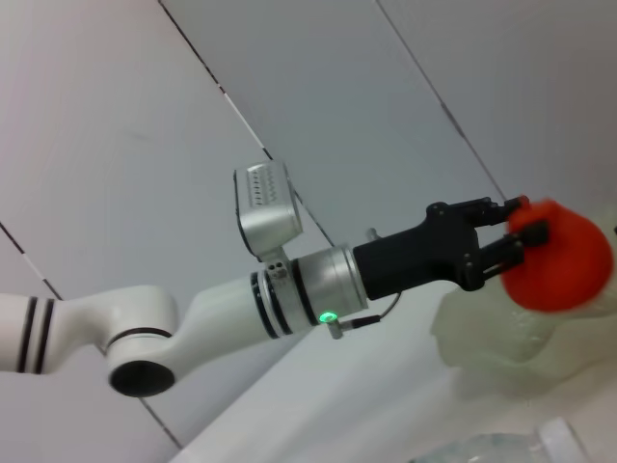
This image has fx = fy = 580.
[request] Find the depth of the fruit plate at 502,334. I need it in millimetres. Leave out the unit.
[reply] 550
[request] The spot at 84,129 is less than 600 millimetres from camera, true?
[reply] No
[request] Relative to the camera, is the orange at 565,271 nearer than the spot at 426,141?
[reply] Yes
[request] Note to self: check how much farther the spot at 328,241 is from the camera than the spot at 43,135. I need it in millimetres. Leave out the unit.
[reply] 189
